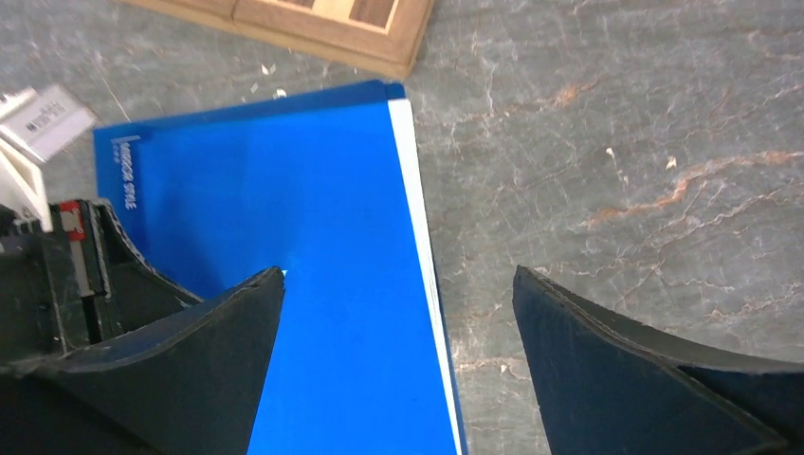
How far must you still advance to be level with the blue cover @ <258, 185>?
I'd say 15.0cm.
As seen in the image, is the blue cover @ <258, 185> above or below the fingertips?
The blue cover @ <258, 185> appears above the fingertips in the image.
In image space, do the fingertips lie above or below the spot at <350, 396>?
In the photo, the fingertips are above the spot at <350, 396>.
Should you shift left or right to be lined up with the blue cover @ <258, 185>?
The blue cover @ <258, 185>? left.
